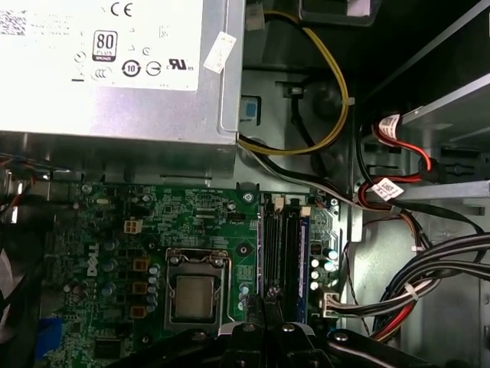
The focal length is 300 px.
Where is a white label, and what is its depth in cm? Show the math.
Location: (223, 45)
Endpoints: (211, 70), (229, 34)
Size in the image = √((229 - 211)² + (70 - 34)²) = 40 px
Physical size ≈ 1.6 cm
Depth = focal length · physical size / size in the image = 300 · 1.6 / 40 = 12.0 cm
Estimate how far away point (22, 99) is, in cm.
10.9
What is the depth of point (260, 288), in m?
0.25
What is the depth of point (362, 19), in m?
0.12
